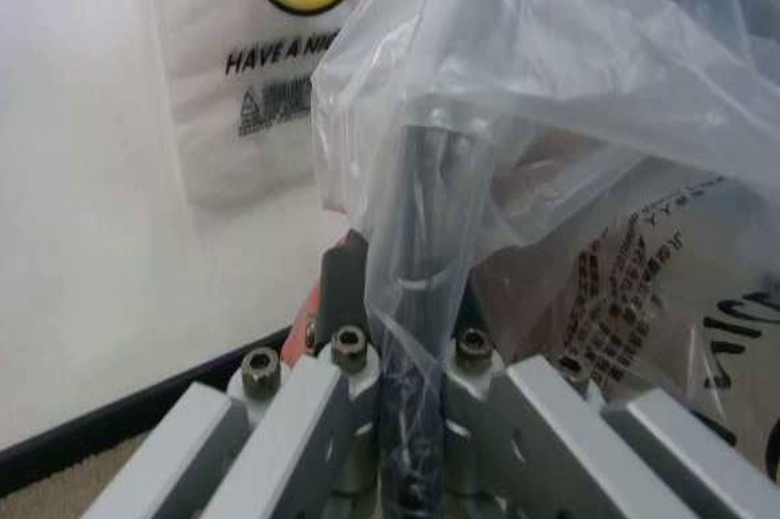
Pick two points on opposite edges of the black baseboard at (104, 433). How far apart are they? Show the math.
Actual span ≈ 4.7 cm
Edges: (94, 410), (110, 447)
Span in the image = √((110 − 94)² + (447 − 410)²) = 40 px
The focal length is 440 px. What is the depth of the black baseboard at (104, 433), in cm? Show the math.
Distance = focal length × actual span / span in the image = 440 × 4.7 / 40 = 51.7 cm
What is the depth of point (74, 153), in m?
0.416
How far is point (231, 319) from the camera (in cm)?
56.5
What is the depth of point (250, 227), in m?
0.529
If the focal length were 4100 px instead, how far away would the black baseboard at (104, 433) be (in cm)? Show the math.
Distance = focal length × actual span / span in the image = 4100 × 4.7 / 40 = 481.8 cm
